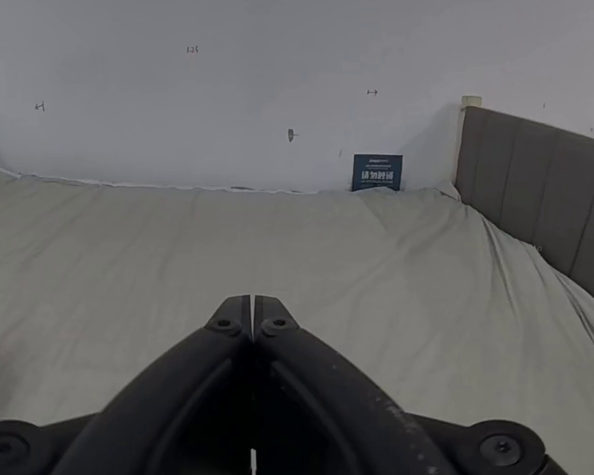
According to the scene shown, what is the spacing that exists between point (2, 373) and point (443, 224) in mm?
974

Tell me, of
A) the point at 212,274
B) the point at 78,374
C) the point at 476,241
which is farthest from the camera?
the point at 476,241

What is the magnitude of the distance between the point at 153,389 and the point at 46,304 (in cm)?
61.2

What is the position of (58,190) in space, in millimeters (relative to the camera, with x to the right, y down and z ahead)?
(-762, -113, 981)

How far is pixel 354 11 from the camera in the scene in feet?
3.248

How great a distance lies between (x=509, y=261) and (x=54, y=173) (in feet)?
5.003

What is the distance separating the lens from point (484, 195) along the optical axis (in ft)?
3.097

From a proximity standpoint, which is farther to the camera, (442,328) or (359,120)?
(359,120)

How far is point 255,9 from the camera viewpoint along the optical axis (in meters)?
0.974

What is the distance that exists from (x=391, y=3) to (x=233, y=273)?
0.979 metres

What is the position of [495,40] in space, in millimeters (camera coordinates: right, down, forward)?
(752, -658, 1040)

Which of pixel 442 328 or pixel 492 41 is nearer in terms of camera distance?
pixel 442 328

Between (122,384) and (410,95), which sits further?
(410,95)

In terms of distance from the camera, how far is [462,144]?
1093mm

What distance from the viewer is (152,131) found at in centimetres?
113.9

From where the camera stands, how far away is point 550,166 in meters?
0.660

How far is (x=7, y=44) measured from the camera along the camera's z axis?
3.109ft

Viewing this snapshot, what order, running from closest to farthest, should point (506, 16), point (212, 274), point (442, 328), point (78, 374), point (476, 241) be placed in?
point (78, 374)
point (442, 328)
point (212, 274)
point (476, 241)
point (506, 16)

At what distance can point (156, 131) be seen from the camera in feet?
3.739

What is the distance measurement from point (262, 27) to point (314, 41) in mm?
177

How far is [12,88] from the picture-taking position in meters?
1.032

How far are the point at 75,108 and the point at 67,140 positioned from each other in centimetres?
13.8

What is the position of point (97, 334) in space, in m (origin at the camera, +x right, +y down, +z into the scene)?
(-0.299, 0.166, 0.496)
